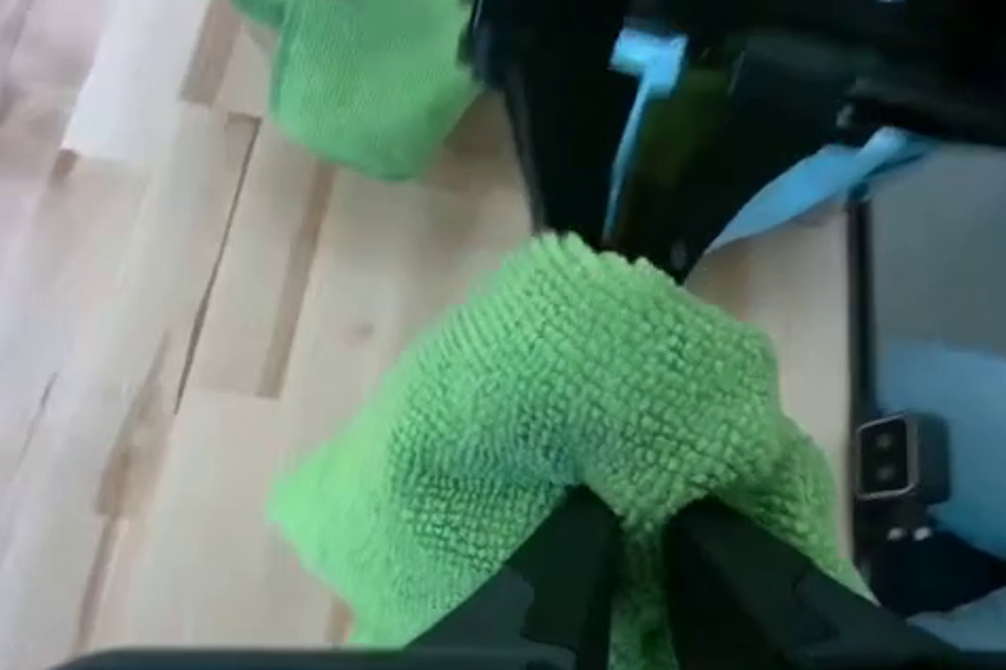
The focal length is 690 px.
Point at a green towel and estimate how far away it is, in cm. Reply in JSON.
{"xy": [373, 87], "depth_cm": 28.2}
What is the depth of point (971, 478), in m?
0.684
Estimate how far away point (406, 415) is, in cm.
11.2
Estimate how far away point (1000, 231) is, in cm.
154.7
